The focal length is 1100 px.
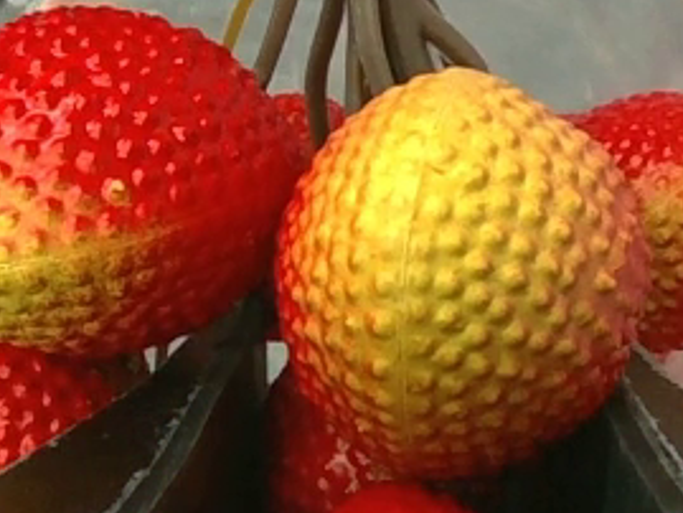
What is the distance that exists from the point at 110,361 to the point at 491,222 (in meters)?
0.049

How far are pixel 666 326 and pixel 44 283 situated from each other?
0.265ft

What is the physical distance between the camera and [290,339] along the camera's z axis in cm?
11.2

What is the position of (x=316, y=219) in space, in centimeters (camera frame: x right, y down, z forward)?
(-0.2, -0.4, 10.7)

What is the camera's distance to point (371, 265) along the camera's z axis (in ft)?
0.327

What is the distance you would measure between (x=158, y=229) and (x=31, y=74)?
0.021 meters

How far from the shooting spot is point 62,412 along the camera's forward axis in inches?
4.79

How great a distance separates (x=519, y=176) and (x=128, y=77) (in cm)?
4.3

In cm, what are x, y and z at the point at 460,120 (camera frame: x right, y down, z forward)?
(1.1, -1.3, 10.3)

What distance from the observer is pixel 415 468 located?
0.108 meters

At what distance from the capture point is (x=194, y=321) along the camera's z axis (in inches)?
4.73

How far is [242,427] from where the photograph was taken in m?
0.106

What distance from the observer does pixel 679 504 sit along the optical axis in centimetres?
7.9

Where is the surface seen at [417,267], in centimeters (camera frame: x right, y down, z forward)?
(0.7, 0.1, 9.8)

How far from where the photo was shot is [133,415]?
105 mm

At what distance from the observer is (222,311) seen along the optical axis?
12.4 cm
